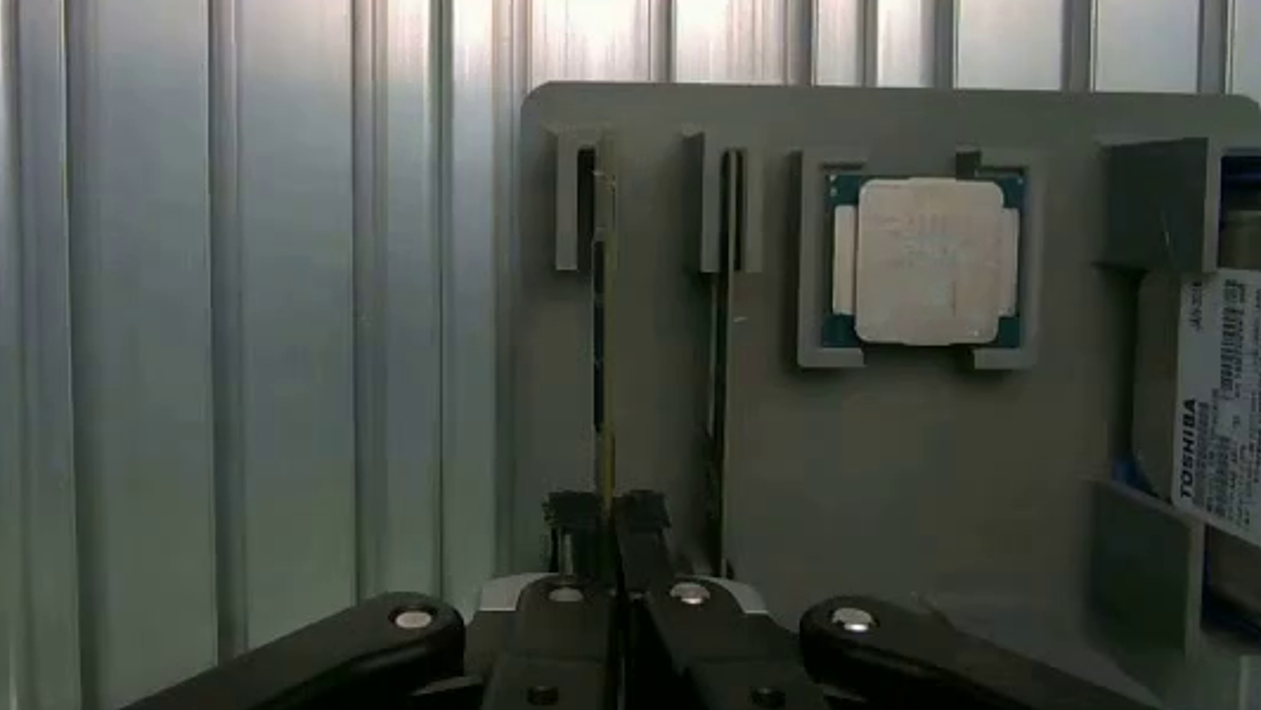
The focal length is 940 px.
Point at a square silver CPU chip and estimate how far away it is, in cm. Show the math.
Location: (930, 263)
Edge pixels: (932, 345), (938, 177)
Span in pixels = √((938 - 932)² + (345 - 177)²) = 168 px
Physical span ≈ 4.4 cm
Distance = focal length · physical span / span in pixels = 940 · 4.4 / 168 = 24.6 cm
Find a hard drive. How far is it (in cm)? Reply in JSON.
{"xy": [1231, 398], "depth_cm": 21.5}
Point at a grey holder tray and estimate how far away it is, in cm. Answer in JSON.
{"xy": [871, 467], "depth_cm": 25.5}
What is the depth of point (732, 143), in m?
0.230
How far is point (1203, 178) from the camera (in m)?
0.219
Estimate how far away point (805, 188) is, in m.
0.243
